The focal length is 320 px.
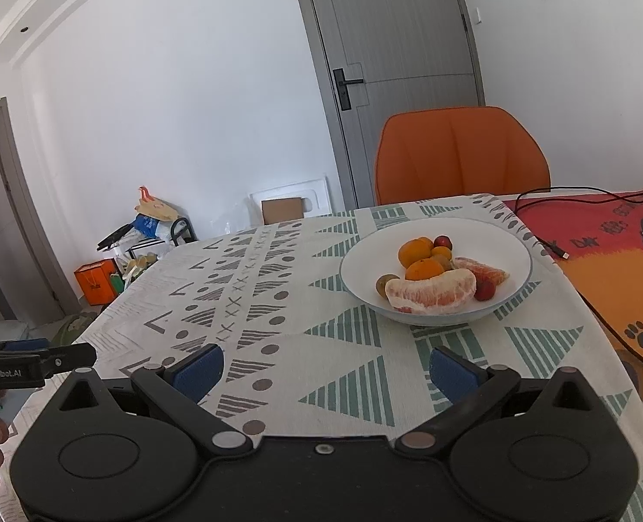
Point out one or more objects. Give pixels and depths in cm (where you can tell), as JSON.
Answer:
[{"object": "orange chair", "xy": [460, 153], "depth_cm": 76.8}, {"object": "kiwi", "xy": [384, 280], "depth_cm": 32.5}, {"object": "white plate", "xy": [509, 248], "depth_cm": 31.4}, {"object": "black cable", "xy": [549, 243]}]

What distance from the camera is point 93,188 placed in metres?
1.894

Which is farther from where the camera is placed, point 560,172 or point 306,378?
point 560,172

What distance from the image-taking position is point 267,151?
1.723 m

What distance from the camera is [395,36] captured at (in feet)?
4.422

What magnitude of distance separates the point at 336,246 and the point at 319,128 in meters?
1.352

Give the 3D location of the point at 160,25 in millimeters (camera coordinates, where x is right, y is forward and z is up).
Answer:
(-972, 1377, 1433)

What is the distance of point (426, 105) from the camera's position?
59.29 inches

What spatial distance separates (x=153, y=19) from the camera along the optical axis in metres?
1.356

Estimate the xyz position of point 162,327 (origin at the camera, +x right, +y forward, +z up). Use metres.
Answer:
(-0.209, 0.382, -0.085)

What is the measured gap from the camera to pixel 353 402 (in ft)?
0.758

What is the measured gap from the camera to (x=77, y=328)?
6.364 ft

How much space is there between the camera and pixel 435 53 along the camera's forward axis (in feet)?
4.474

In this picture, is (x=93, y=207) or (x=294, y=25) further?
(x=93, y=207)

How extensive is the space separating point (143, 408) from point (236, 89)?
1844mm

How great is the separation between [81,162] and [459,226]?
248.7 cm

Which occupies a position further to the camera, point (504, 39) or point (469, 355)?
point (504, 39)

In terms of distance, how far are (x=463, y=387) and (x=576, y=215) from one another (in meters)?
0.511
